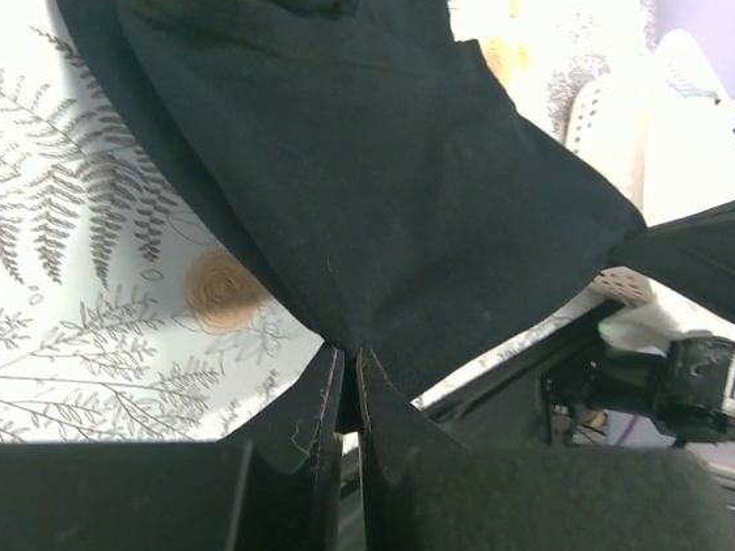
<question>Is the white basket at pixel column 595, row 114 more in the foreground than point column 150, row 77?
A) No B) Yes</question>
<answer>A</answer>
